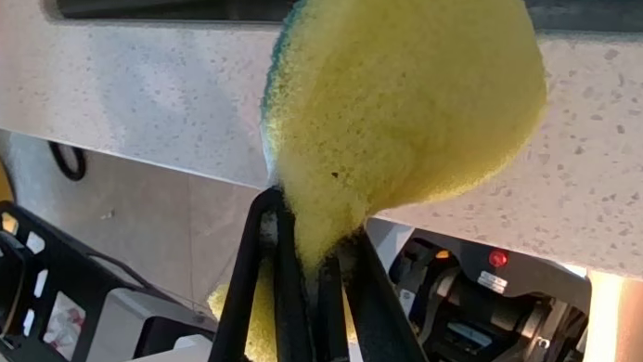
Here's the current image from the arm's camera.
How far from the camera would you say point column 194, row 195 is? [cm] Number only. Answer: 167.6
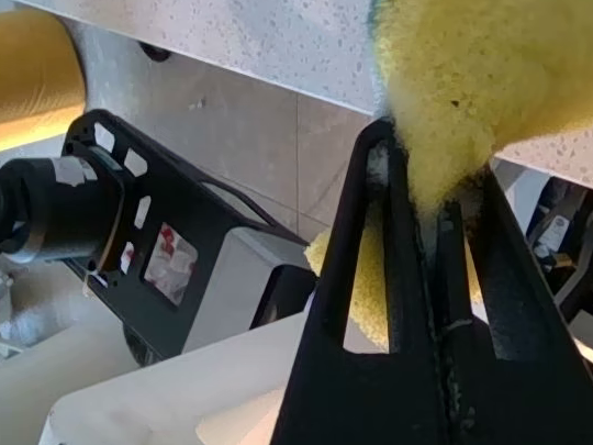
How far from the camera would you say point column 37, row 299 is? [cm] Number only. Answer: 378.7
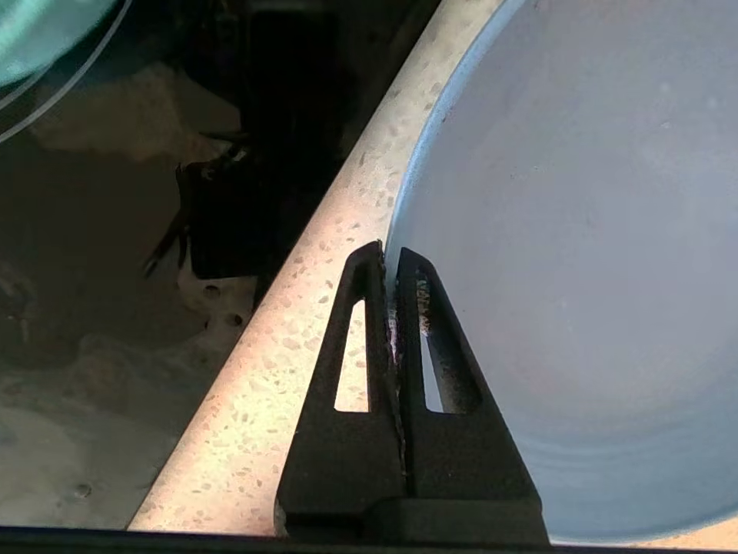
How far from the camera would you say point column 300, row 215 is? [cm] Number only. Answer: 15.6
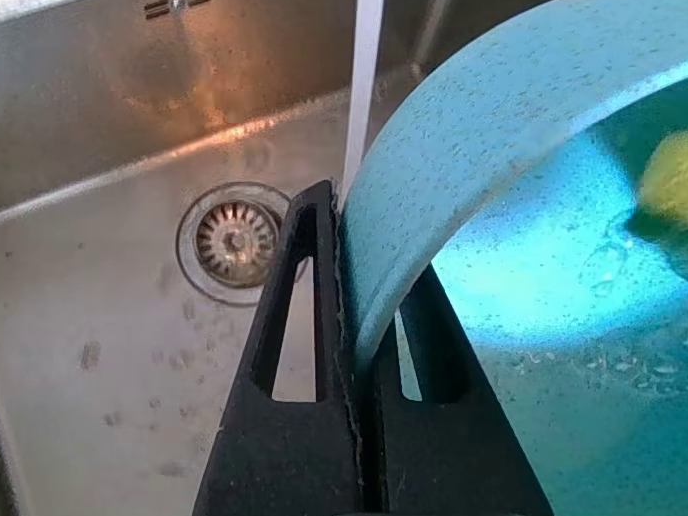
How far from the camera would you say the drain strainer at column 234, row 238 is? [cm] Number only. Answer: 58.8
